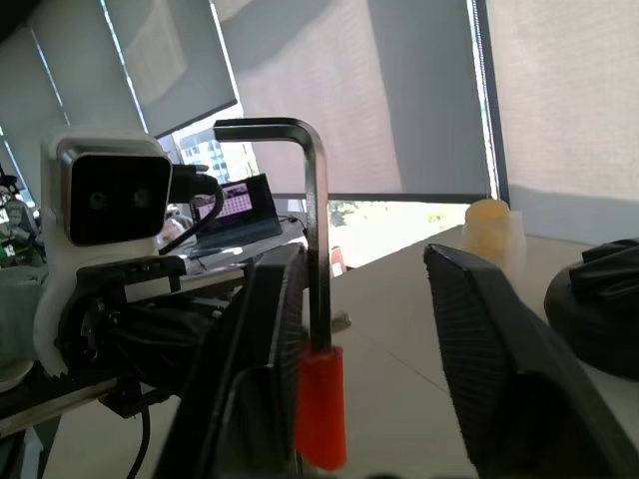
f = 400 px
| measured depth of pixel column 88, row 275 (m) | 0.159 |
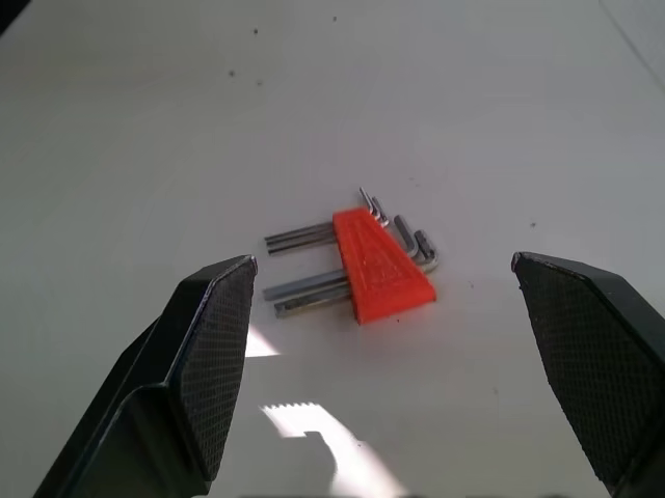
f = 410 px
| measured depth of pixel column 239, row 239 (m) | 0.167 |
